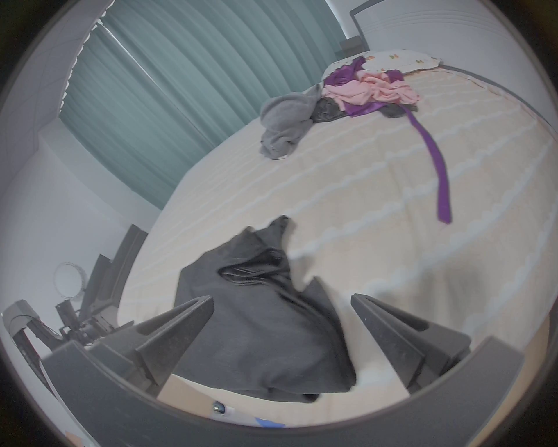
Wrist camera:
1. Which is further off, the spot at pixel (x=353, y=220) or the spot at pixel (x=178, y=100)?
the spot at pixel (x=178, y=100)
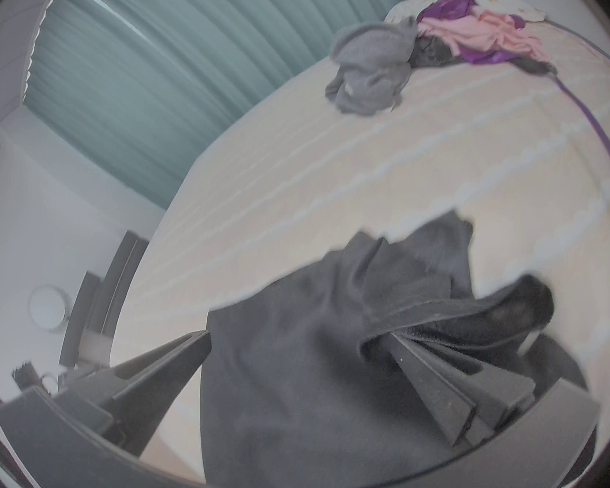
2. Which is further off, the spot at pixel (x=234, y=408) or the spot at pixel (x=332, y=208)?
the spot at pixel (x=332, y=208)
